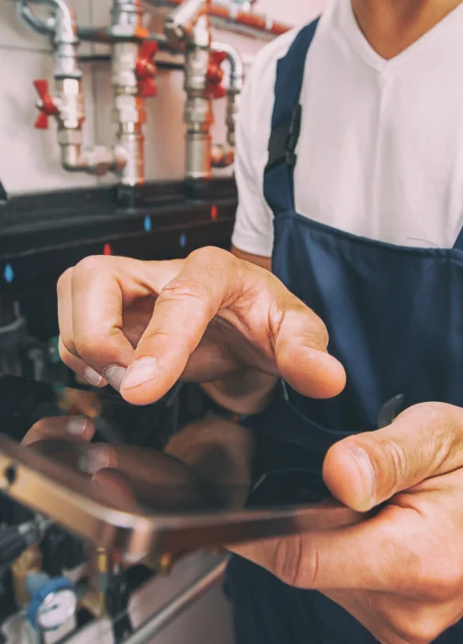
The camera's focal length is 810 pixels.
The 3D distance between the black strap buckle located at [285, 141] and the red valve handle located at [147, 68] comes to 0.223 m.
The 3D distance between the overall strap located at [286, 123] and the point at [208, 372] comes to 0.258 m.
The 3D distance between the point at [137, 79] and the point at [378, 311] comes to 0.398 m.
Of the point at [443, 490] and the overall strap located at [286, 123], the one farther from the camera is the overall strap located at [286, 123].
